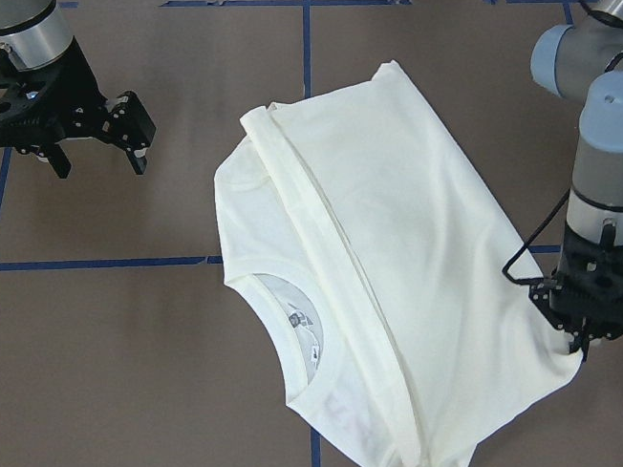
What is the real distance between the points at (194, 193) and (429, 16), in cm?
44.0
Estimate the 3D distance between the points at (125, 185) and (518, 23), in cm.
61.8
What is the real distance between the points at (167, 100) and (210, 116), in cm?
6.5
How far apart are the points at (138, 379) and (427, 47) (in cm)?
59.3
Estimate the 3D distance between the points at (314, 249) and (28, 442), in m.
0.383
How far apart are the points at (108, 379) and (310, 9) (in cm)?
57.9
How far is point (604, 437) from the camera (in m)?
0.753
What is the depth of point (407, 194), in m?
0.858
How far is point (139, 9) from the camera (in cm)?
97.7
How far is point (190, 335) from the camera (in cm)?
78.5
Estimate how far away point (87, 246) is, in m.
0.826
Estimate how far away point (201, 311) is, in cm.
80.0
